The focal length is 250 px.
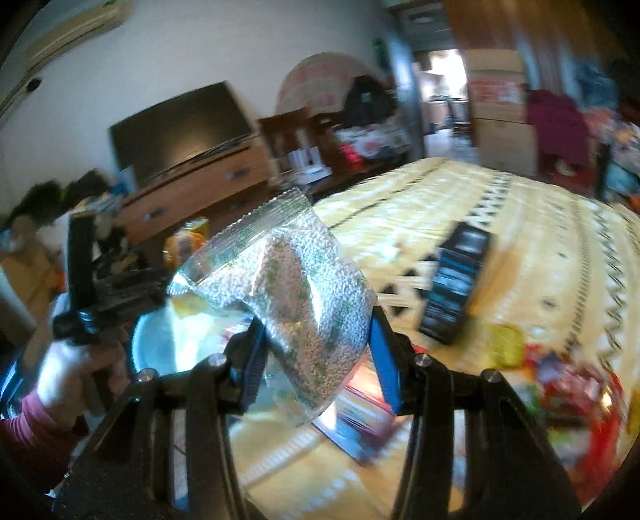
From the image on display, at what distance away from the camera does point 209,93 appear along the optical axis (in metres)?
1.25

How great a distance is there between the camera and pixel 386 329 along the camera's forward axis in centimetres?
9.3

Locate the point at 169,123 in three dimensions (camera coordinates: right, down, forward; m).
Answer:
(-0.875, -0.783, 1.118)

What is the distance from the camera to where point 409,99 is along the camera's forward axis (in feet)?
6.14

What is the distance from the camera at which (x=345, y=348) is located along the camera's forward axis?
10.4 cm

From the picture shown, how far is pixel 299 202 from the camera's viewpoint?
0.397 feet

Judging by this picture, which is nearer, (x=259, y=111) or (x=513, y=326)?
(x=513, y=326)

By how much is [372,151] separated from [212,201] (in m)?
1.32

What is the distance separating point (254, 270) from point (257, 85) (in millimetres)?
1880

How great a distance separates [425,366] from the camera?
69 millimetres

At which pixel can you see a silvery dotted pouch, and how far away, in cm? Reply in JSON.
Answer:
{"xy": [296, 296], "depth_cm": 9.9}

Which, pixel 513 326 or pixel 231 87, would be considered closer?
pixel 513 326

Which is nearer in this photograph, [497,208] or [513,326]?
[513,326]

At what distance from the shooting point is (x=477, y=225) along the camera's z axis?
61.4 centimetres

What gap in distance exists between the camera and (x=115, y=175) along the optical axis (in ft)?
3.44

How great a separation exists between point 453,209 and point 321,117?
5.067 ft

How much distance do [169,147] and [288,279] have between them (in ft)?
4.73

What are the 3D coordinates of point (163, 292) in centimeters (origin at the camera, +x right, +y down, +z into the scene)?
(-13.4, 3.3, 18.3)
